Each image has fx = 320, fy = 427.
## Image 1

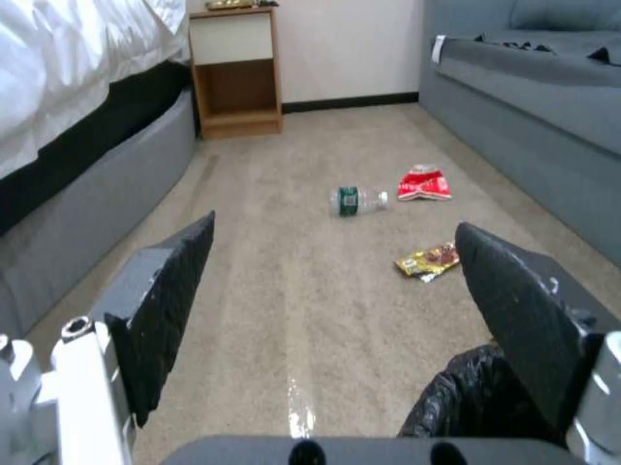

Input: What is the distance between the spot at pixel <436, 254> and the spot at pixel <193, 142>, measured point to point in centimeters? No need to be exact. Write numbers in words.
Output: One hundred thirteen centimetres.
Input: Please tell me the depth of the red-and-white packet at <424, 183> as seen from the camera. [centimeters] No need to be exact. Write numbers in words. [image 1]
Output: One hundred three centimetres.
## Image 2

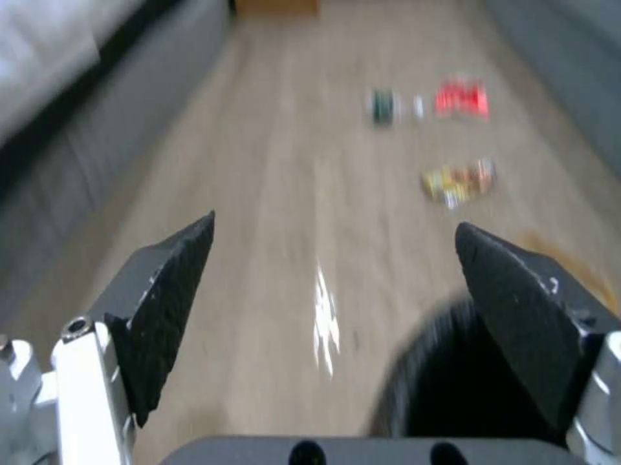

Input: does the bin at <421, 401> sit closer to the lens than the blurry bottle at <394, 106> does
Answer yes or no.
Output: Yes.
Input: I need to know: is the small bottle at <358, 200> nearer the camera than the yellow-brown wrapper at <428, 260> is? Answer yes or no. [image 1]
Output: No.
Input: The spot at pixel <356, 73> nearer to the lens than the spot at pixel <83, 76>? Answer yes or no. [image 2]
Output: No.
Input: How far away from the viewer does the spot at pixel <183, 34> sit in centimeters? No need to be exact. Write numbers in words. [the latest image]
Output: One hundred one centimetres.
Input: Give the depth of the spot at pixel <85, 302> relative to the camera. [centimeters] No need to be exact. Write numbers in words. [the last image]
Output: Sixty-two centimetres.
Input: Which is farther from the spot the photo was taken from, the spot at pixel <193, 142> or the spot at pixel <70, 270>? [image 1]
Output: The spot at pixel <193, 142>.
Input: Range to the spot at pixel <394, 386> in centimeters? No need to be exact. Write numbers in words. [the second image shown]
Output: Twenty-four centimetres.
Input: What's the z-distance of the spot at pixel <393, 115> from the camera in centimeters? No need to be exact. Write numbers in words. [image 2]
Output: One hundred centimetres.
